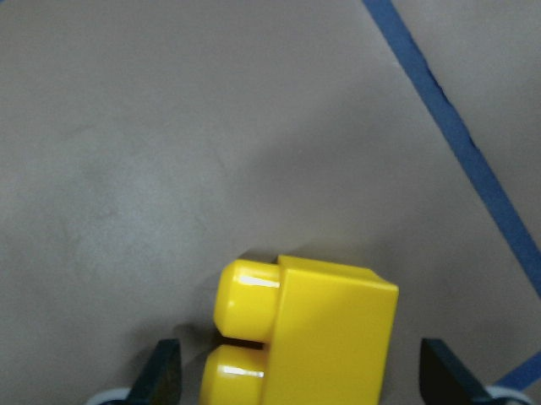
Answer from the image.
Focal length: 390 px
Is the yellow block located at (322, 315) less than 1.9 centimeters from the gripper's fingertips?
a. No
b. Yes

a.

